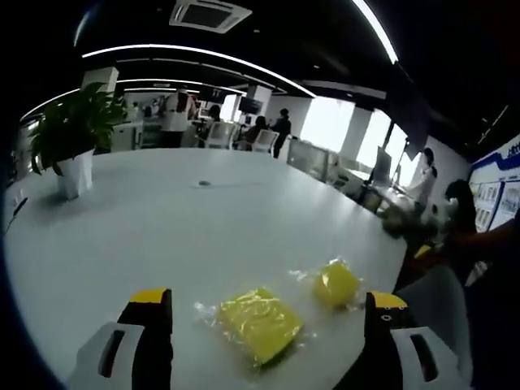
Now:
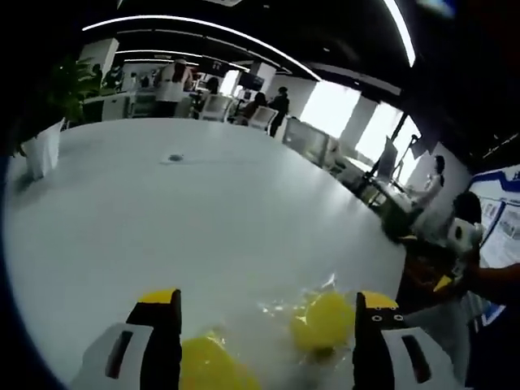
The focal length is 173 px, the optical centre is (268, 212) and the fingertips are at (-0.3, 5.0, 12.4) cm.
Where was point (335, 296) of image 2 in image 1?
[341, 269]
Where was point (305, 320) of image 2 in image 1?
[319, 284]
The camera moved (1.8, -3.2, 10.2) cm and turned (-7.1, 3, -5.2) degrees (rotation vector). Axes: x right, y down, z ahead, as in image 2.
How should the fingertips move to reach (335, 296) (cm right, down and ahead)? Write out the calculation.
Match in image 1: (341, 269)
Lens distortion: too large to triangulate
Depth ≈ 19.0 cm
Right of the camera ≈ 8.5 cm
Down from the camera ≈ 10.8 cm
From the fingertips = (right, down, depth) - fingertips = (8.5, 10.8, 19.0) - (-0.3, 5.0, 12.4) = (8.8, 5.8, 6.6) cm
If I closed now, would that point be between the fingertips? no
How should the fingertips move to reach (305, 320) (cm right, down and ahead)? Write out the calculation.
Match in image 1: (319, 284)
Lens distortion: too large to triangulate
Depth ≈ 16.3 cm
Right of the camera ≈ 4.1 cm
Down from the camera ≈ 12.1 cm
From the fingertips = (right, down, depth) - fingertips = (4.1, 12.1, 16.3) - (-0.3, 5.0, 12.4) = (4.4, 7.1, 3.9) cm
If I closed now, would that point be between the fingertips? no
